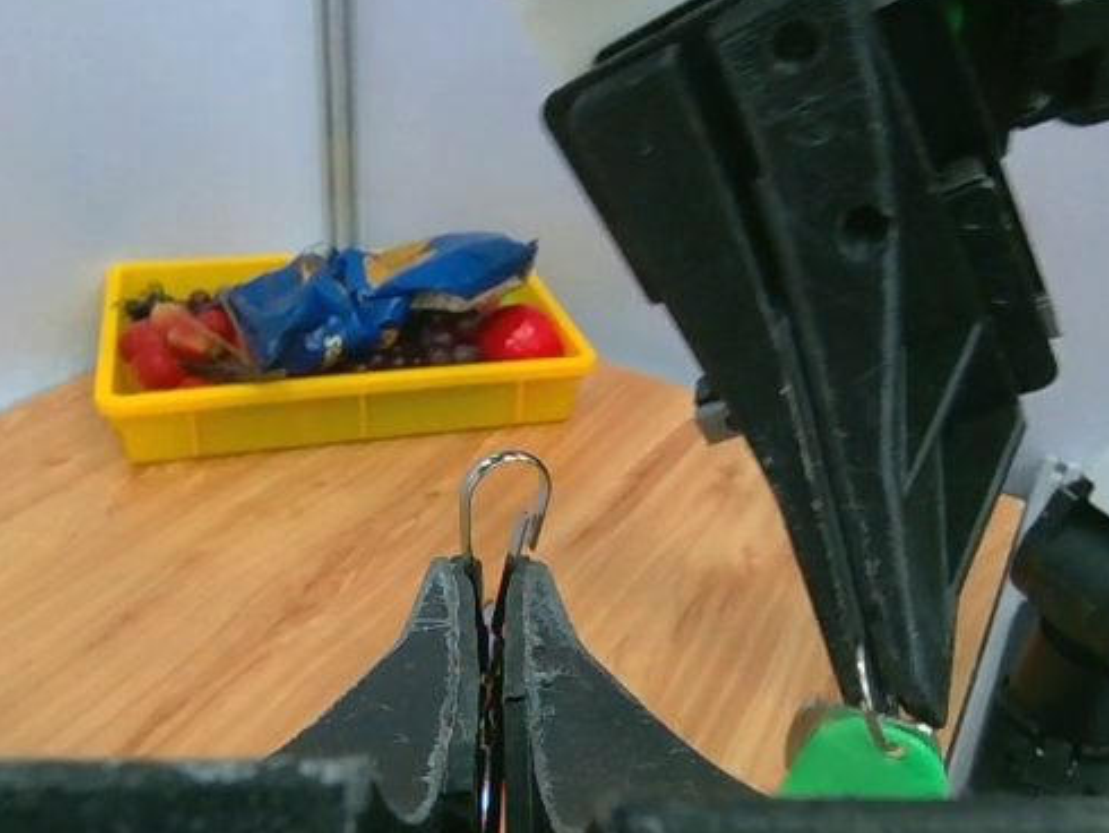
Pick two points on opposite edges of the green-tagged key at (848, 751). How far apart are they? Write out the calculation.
Real size ≈ 2.3 cm
Opposite edges: (792, 750), (941, 754)
Size in the image = √((941 − 792)² + (754 − 750)²) = 149 px
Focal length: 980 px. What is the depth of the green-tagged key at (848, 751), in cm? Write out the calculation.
Depth = focal length × real size / size in the image = 980 × 2.3 / 149 = 15.1 cm
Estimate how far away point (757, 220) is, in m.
0.171
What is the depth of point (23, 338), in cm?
79.9
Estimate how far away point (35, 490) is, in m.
0.689
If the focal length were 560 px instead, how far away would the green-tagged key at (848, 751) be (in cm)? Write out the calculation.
Depth = focal length × real size / size in the image = 560 × 2.3 / 149 = 8.6 cm
